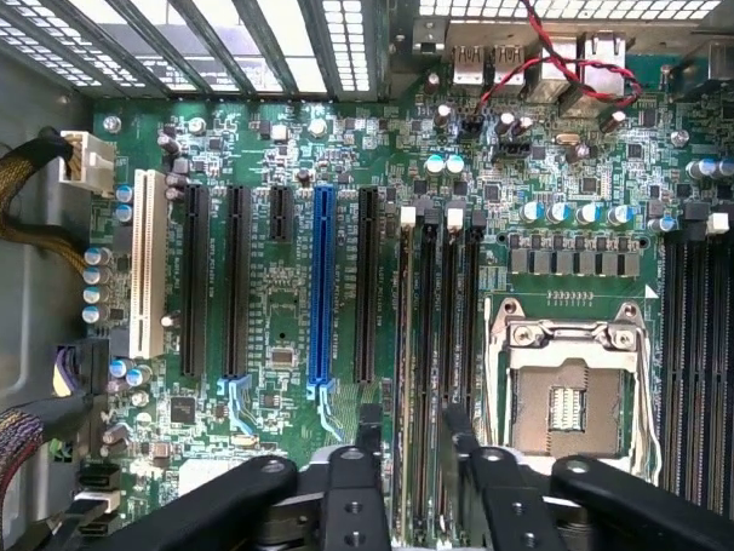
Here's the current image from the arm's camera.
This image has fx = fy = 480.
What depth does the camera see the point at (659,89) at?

The distance from the camera to the point at (659,89) is 22.1 centimetres.

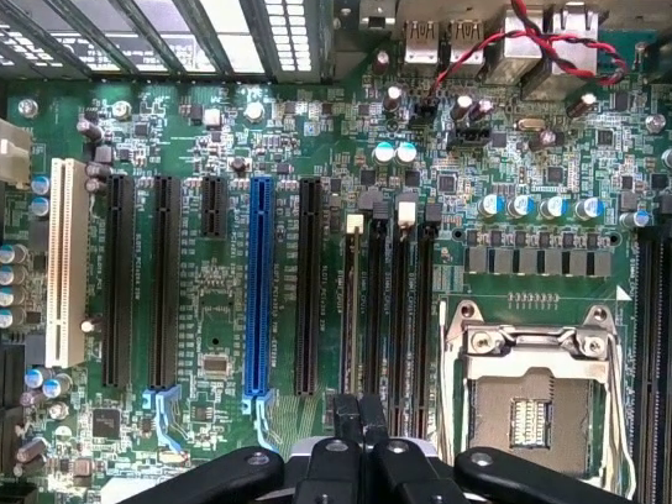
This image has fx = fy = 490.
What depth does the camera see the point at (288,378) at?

The distance from the camera to the point at (288,378) is 20.7 centimetres.

